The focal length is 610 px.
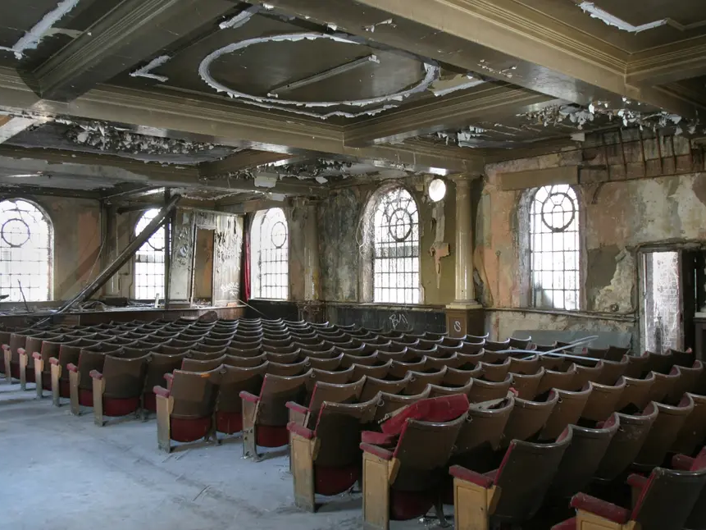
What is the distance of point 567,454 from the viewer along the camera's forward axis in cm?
311

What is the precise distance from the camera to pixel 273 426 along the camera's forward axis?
503 cm

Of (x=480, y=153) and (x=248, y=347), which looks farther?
(x=480, y=153)

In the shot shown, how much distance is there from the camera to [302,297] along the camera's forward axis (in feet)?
46.8

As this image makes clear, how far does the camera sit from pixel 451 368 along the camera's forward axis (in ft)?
17.0

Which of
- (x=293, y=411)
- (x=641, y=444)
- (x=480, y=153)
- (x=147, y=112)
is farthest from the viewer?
(x=480, y=153)

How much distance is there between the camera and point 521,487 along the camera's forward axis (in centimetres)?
296

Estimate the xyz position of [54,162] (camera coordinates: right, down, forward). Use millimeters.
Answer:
(-4680, -1613, 9489)

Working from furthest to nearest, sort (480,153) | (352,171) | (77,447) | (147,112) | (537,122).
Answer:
(352,171)
(480,153)
(537,122)
(147,112)
(77,447)

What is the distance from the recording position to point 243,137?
24.3 feet

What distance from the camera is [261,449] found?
17.8ft

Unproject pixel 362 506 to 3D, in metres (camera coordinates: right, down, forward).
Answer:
(0.06, 1.58, 3.98)

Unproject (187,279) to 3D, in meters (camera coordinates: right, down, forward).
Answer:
(-4.08, 0.35, 14.95)

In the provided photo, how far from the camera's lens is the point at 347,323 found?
13.4 meters

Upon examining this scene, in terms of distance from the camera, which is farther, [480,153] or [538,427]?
[480,153]

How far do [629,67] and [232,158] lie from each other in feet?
21.4

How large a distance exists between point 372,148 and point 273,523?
5.96m

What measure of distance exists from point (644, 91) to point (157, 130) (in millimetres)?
5044

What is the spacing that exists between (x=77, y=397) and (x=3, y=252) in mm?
8995

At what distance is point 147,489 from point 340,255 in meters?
9.40

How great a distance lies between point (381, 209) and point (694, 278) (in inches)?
250

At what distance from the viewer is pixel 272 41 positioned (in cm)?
510

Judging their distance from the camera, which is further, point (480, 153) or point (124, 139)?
point (480, 153)
